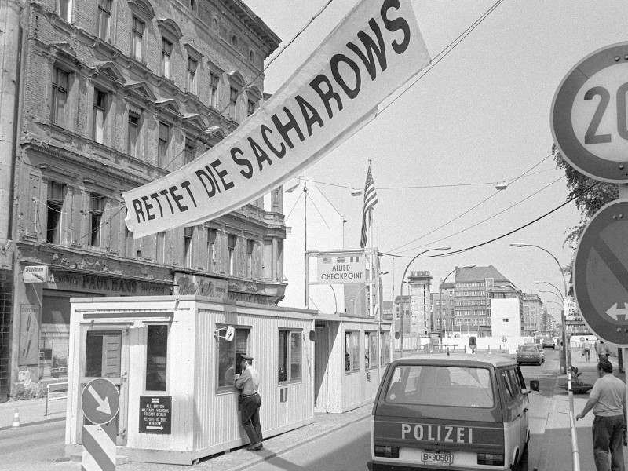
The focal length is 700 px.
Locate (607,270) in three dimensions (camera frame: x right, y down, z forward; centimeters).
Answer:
(127, 15, 304)

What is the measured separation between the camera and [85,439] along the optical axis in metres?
7.42

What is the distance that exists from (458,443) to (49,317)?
20.3 metres

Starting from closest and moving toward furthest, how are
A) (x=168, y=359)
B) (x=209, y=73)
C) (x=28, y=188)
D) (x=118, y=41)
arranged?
(x=168, y=359) < (x=28, y=188) < (x=118, y=41) < (x=209, y=73)

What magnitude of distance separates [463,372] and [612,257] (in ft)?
20.5

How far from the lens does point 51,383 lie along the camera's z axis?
24.5 metres

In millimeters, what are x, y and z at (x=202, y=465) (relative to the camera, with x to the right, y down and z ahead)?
(-1876, 3864, 11758)

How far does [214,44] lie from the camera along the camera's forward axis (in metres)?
38.6

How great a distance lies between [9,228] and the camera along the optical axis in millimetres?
23531

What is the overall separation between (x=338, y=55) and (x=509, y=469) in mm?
5341

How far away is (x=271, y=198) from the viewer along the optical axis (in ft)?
149

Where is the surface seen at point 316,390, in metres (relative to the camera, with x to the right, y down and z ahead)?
(0.08, 4.48, 20.27)

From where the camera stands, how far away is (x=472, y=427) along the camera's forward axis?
841cm

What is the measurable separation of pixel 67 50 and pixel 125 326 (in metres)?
17.2

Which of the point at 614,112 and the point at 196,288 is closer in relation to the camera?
the point at 614,112

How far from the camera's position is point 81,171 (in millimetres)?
26922

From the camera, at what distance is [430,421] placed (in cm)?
859

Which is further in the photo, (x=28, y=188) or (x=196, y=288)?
(x=196, y=288)

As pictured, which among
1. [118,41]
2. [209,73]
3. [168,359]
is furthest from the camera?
[209,73]

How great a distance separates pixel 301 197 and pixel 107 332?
60225 mm

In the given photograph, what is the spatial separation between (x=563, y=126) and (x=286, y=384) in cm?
1307

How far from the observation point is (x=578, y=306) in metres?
3.07

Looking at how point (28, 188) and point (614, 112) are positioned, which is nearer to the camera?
point (614, 112)
